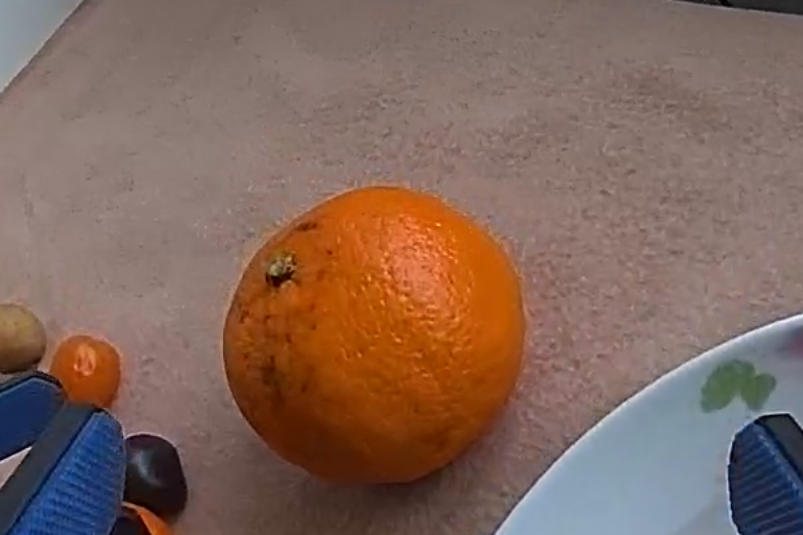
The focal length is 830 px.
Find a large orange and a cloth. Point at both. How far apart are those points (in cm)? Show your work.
Large orange: pixel (374, 329), depth ≈ 16.9 cm
Cloth: pixel (686, 178), depth ≈ 21.6 cm
Offset across the image ≈ 8.8 cm
Depth offset = 21.6 − 16.9 = 4.7 cm
Straight-line distance = √(offset across the image² + depth offset²) = √(8.8² + 4.7²) = 10.0 cm
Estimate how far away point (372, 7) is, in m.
0.315
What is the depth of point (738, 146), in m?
0.214
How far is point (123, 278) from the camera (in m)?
0.293
